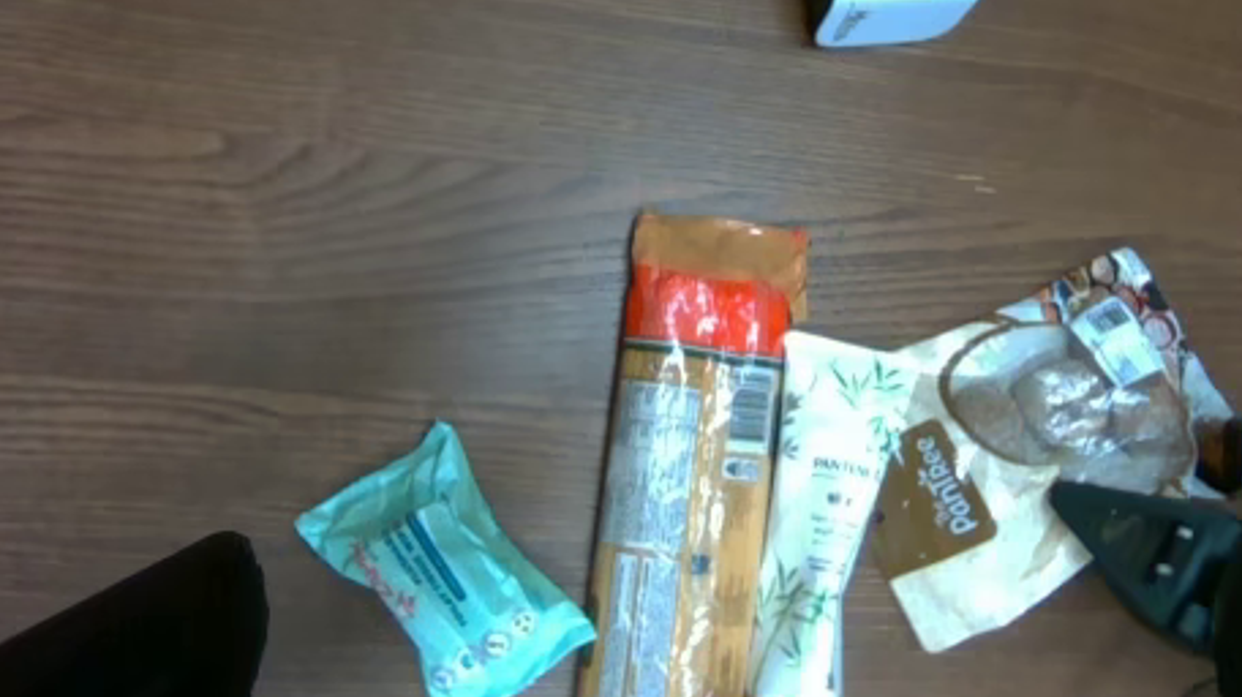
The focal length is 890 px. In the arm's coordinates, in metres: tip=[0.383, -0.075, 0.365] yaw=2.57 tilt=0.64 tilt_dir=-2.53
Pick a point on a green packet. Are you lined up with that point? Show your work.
Green packet: at (407, 537)
Spot straight below the gripper: (516, 427)
Offset right in the picture: about -0.049 m
Offset up in the picture: about -0.049 m
Picture right, in the arm's axes = (cos(yaw), sin(yaw)) = (cos(2.57), sin(2.57)) = (-0.841, 0.541)
Picture up, in the arm's axes = (-sin(yaw), cos(yaw)) = (-0.541, -0.841)
Move = offset right * picture right + offset up * picture up = -0.049 * (-0.841, 0.541) + (-0.049) * (-0.541, -0.841) = (0.068, 0.015) m
Goal = tip + move = (0.383, -0.075) + (0.068, 0.015) = (0.451, -0.060) m
Length of the move = sqrt(0.068^2 + 0.015^2) = 0.070 m
Lined up (within 0.02 m)? 0.070 >= 0.02, so no
